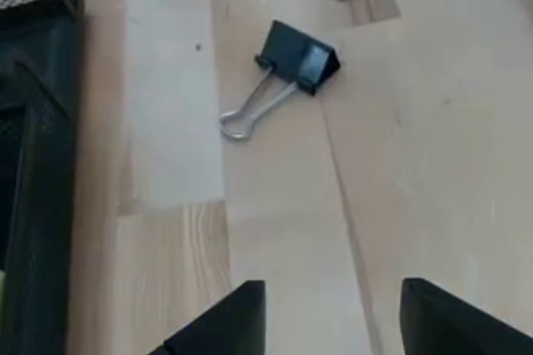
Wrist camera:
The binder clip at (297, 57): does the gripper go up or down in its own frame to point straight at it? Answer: Up.
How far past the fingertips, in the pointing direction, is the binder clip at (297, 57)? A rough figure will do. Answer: 14 cm.
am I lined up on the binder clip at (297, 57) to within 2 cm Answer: No.
